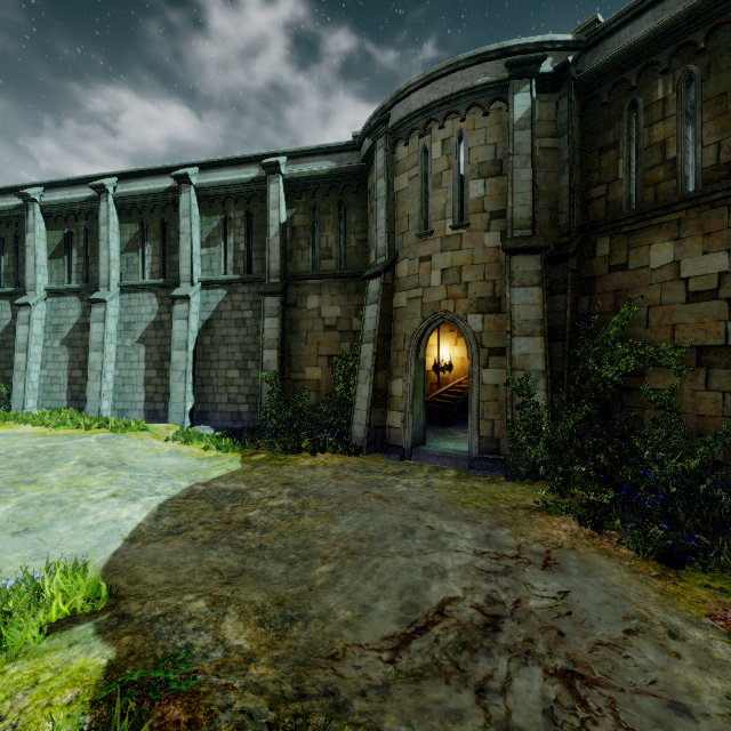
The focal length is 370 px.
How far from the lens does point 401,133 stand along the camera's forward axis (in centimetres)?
1073

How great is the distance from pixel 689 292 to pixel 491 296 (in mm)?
3804

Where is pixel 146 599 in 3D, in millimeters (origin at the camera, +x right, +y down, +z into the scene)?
(-2109, 2252, 3523)

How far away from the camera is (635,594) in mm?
3982

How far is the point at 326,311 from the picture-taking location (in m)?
13.1

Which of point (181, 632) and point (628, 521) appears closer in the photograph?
point (181, 632)

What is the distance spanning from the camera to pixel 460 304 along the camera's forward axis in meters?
9.55

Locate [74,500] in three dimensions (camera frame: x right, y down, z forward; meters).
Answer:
(-4.58, 2.13, 5.75)

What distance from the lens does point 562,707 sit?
2.67m

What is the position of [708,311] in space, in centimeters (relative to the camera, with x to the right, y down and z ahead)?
(649, -103, 691)

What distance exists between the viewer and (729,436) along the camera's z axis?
248 inches

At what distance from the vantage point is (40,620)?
3023 mm

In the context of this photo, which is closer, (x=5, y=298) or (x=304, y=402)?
(x=304, y=402)

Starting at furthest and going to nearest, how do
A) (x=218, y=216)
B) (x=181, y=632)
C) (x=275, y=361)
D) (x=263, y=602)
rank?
(x=218, y=216) > (x=275, y=361) > (x=263, y=602) > (x=181, y=632)

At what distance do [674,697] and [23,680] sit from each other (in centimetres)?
469

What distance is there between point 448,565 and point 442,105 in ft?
35.6

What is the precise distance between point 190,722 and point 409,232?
34.9 feet

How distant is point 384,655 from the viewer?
10.4 ft

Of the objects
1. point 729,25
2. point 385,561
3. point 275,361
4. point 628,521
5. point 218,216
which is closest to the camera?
point 385,561

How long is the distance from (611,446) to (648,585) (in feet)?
14.3

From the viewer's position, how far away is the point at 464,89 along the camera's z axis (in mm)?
9336

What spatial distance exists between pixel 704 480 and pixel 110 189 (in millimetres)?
20200

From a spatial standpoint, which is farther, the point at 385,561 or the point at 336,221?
the point at 336,221
